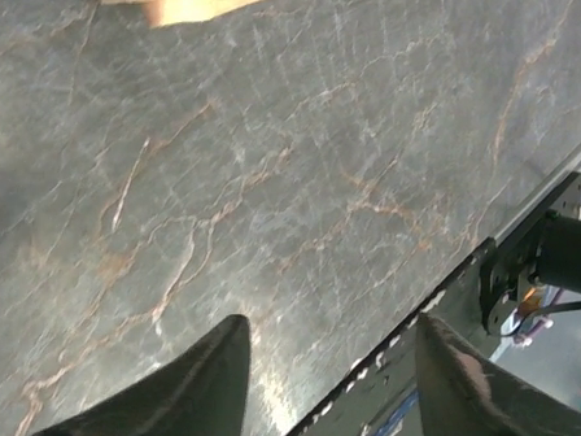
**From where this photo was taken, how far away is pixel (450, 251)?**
37.8 cm

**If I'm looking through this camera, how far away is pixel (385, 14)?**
27.3 cm

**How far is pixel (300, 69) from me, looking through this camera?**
23.9 cm

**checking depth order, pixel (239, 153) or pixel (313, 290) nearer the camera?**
pixel (239, 153)

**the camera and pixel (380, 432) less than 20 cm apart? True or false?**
false

